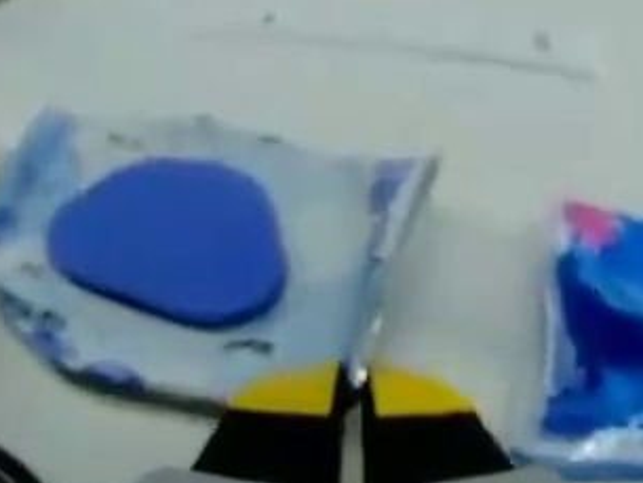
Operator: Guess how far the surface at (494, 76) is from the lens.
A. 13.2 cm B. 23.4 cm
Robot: B
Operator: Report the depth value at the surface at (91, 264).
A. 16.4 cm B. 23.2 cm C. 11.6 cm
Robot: A
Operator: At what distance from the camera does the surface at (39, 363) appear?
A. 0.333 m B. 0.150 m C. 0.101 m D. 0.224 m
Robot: B
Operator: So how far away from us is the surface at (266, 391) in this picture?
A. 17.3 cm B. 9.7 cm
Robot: B
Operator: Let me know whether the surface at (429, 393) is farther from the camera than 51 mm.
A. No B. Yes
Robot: B
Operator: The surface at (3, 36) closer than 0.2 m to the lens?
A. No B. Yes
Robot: A
